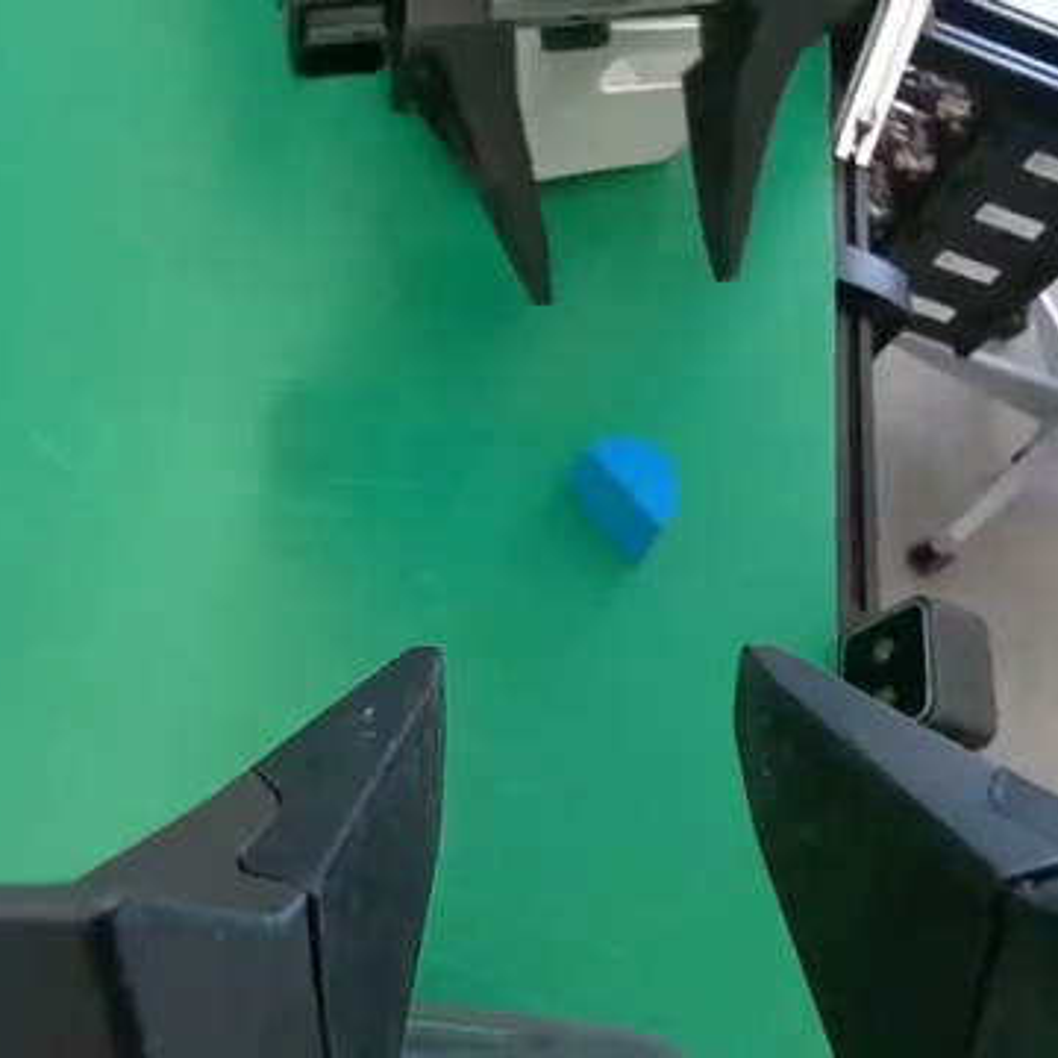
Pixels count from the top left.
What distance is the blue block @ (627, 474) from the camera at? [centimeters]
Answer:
32.1
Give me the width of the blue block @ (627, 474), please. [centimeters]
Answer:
3.7
